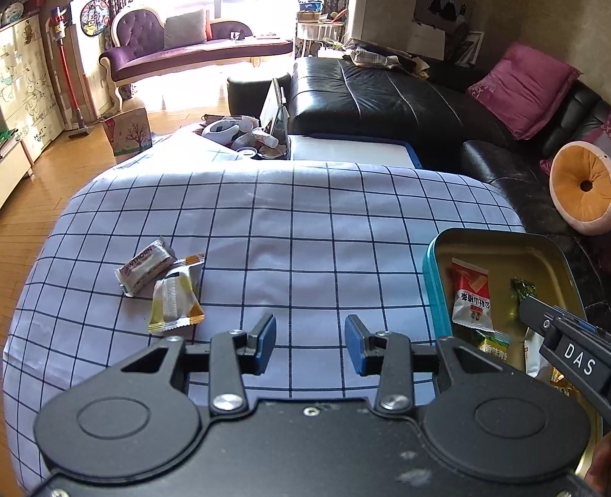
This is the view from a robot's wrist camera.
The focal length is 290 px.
The checked cloth at (289, 236) closer than 40cm to the lens?
Yes
What distance is the grey hawthorn bar at (146, 265) from the camera at in cm? Roughly is fine. Just the number.
23
closer to camera: the yellow-white packet at (175, 298) or the surface at (257, 124)?
yellow-white packet at (175, 298)
Quick one: the surface at (409, 419) or the surface at (319, 260), which is farther out from the camera?
surface at (319, 260)
What's the distance from my viewpoint to the surface at (492, 317) in cm? Roughly is fine. Just the number.
24
Tell me how far into the scene the surface at (110, 125) sits, measured from the camera. (in cm) Roughly is fine. Just the number.
60
In this picture, how far from the camera is the surface at (112, 341) in cm? Roughly is fine. Just the number.
20
what's the real distance the yellow-white packet at (175, 298) to the grey hawthorn bar at (146, 265)
(in cm) Roughly is fine. Just the number.
5
